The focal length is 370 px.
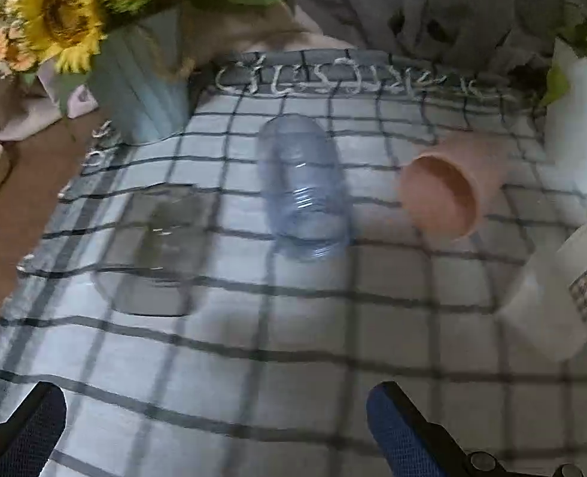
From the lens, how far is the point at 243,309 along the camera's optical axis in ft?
0.83

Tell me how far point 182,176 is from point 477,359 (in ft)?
1.03

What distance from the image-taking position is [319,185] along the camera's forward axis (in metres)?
0.25

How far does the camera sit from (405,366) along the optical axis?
21.8cm

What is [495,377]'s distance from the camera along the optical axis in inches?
8.20

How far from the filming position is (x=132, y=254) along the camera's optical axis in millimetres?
289

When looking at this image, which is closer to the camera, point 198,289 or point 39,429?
point 39,429

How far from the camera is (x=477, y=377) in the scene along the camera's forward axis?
8.23 inches

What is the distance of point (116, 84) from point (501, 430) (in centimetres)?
45.6

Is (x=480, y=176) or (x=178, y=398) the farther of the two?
(x=480, y=176)

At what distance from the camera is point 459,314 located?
0.795ft

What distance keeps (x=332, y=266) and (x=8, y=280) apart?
311mm

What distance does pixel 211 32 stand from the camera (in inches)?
17.24

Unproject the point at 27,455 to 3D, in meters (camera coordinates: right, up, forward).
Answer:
(-0.063, -0.053, 0.061)

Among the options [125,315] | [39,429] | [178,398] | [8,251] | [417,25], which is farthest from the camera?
[417,25]

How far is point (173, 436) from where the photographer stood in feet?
0.62

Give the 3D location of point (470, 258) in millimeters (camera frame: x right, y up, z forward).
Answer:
(146, -12, 276)

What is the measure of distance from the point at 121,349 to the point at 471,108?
502mm

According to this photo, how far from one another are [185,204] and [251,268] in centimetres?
10.0

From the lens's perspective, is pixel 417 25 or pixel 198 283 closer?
pixel 198 283

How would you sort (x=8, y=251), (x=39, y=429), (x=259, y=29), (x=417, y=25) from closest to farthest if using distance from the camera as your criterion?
(x=39, y=429) < (x=8, y=251) < (x=417, y=25) < (x=259, y=29)

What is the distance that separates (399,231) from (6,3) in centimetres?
41.7

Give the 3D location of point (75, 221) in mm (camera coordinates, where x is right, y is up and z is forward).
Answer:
(-220, 22, 328)
